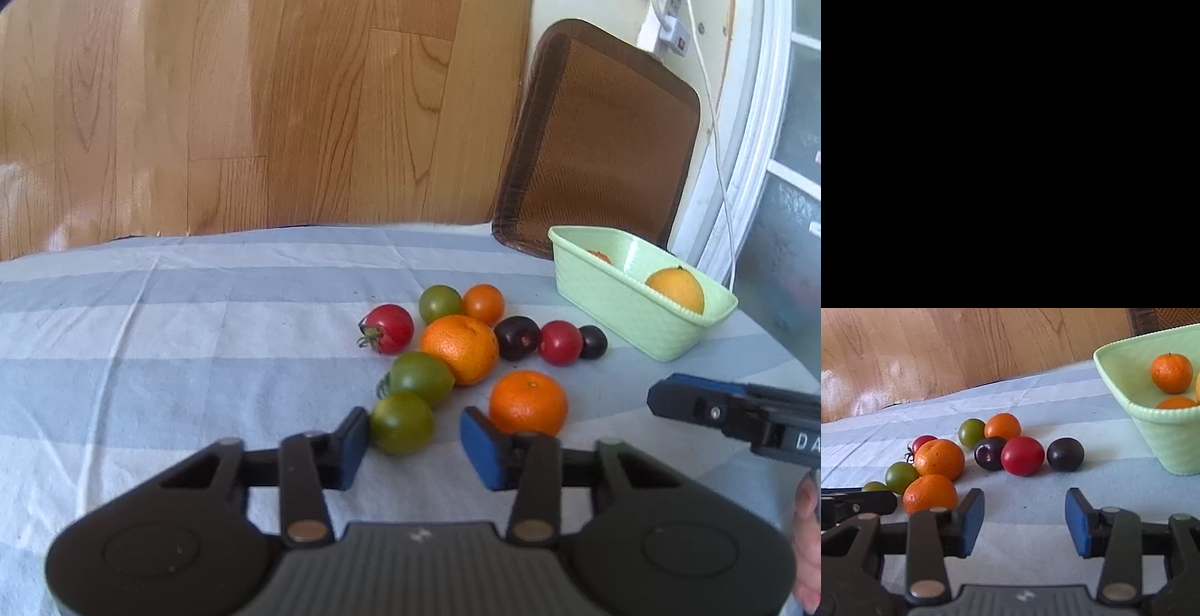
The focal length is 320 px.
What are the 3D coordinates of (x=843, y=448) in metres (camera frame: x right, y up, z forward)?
(-0.250, 0.014, 0.441)

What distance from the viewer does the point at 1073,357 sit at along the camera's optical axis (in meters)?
0.448

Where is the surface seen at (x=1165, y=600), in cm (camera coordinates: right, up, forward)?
(2.9, -2.7, 5.3)

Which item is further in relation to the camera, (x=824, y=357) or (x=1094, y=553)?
(x=824, y=357)

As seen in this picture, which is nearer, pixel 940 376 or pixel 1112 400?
pixel 1112 400

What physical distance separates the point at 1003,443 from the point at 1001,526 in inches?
2.86

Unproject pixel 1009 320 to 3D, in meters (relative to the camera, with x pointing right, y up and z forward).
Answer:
(-0.002, 0.205, 0.445)

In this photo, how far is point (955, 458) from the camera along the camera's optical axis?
25.8 cm

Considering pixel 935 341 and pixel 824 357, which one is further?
pixel 824 357

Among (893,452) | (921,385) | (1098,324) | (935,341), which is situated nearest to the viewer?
(893,452)

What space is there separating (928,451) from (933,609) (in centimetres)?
21.1

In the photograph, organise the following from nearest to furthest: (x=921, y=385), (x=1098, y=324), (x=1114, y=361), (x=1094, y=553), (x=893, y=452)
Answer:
(x=1094, y=553) < (x=1114, y=361) < (x=893, y=452) < (x=1098, y=324) < (x=921, y=385)

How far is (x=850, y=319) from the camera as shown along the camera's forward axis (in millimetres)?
527

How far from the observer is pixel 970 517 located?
0.357 ft

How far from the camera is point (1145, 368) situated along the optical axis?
0.282m

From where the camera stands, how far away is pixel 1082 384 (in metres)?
0.373

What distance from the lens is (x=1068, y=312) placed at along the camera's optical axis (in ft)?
1.344

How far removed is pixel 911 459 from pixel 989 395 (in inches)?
6.98

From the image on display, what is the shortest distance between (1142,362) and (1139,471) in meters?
0.134

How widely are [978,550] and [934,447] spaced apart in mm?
102

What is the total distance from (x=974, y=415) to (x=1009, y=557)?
0.240 m

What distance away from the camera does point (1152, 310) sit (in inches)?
14.17

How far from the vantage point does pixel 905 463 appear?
0.266m
